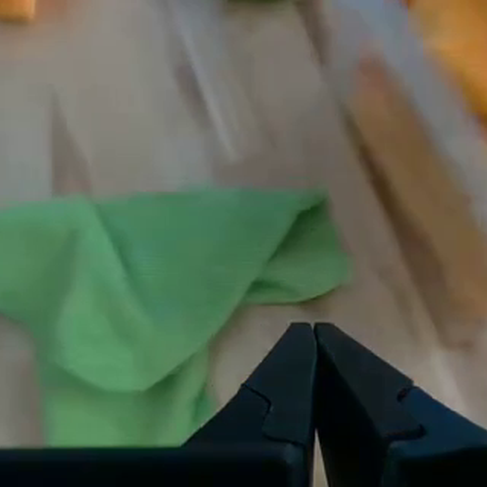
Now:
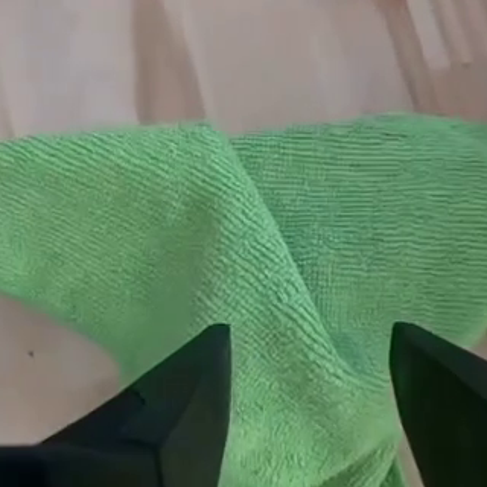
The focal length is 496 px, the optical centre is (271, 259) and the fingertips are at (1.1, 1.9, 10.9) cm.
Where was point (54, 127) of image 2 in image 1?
[0, 204]
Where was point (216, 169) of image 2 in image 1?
[84, 222]
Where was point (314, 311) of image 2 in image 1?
[133, 293]
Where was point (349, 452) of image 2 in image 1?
[157, 370]
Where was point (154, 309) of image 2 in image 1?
[47, 299]
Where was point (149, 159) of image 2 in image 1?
[47, 219]
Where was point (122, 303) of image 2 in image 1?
[30, 298]
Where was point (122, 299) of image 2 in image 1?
[30, 296]
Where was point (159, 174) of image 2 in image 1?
[51, 227]
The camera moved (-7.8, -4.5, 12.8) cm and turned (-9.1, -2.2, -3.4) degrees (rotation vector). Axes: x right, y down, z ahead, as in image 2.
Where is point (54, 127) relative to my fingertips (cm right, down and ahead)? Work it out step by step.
Same point in image 1: (0, 204)
Lens distortion: small
Without the rotation = (0, 204) rotated by (9.1, 2.2, 3.4) degrees = (22, 108)
Parallax in x = 22 - 54 = -32 px
Pixels from centre = 22 - 271 = -249 px
Depth = (focal length * move right - pixels from centre * move ahead) / parallax = (496 * (-7.8) - (-249) * 12.8) / (-32) = (-3868.8 - (-3187.2)) / (-32) = -681.6 / (-32) = 21.3 cm
Right of the camera = (x - centre x) * depth / focal length = (54 - 271) * 21.3 / 496 = -9.3 cm
Down from the camera = (y - centre y) * depth / focal length = (127 - 259) * 21.3 / 496 = -5.7 cm
From the fingertips = (right, down, depth) - fingertips = (-9.3, -5.7, 21.3) - (1.1, 1.9, 10.9) = (-10.4, -7.6, 10.4) cm
Would the fingertips close on that exact spot? no
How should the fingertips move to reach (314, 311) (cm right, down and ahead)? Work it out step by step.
Same point in image 1: (133, 293)
Lens distortion: small
Without the rotation = (133, 293) rotated by (9.1, 2.2, 3.4) degrees = (154, 206)
Parallax in x = 154 - 314 = -160 px
Pixels from centre = 154 - 271 = -117 px
Depth = (focal length * move right - pixels from centre * move ahead) / parallax = (496 * (-7.8) - (-117) * 12.8) / (-160) = (-3868.8 - (-1497.6)) / (-160) = -2371.2 / (-160) = 14.8 cm
Right of the camera = (x - centre x) * depth / focal length = (314 - 271) * 14.8 / 496 = 1.3 cm
Down from the camera = (y - centre y) * depth / focal length = (311 - 259) * 14.8 / 496 = 1.6 cm
From the fingertips = (right, down, depth) - fingertips = (1.3, 1.6, 14.8) - (1.1, 1.9, 10.9) = (0.2, -0.3, 3.9) cm
Would the fingertips close on that exact spot? no
